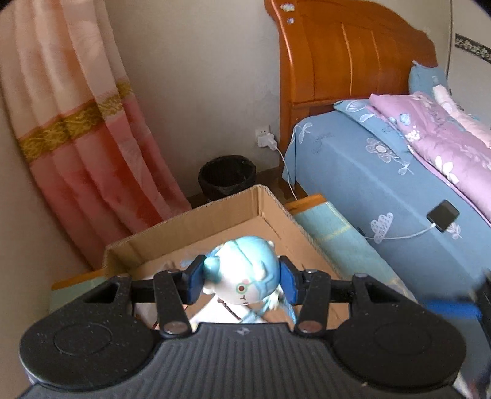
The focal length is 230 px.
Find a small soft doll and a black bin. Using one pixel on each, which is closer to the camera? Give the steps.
Small soft doll: at (245, 273), depth ≈ 12.5 cm
Black bin: at (227, 178), depth ≈ 110.7 cm
Comparison: 12.5 < 110.7
Answer: small soft doll
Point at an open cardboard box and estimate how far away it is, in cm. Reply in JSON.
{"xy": [196, 221], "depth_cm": 32.5}
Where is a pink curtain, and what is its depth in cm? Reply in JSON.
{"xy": [86, 147], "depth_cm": 41.9}
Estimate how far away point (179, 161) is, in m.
1.000
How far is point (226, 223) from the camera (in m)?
0.354
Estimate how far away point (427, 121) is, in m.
0.675
